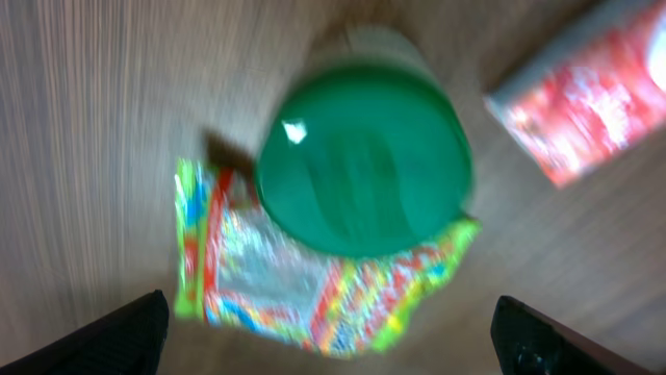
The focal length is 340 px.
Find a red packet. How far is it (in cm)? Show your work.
Location: (579, 105)
Opposite edges: (563, 34), (638, 139)
Span in pixels = √((638 - 563)² + (139 - 34)²) = 129 px
True span ≈ 5.5 cm
Depth = focal length × true span / span in pixels = 340 × 5.5 / 129 = 14.5 cm
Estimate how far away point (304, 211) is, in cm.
11.0
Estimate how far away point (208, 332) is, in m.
0.309
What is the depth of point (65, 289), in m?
0.294
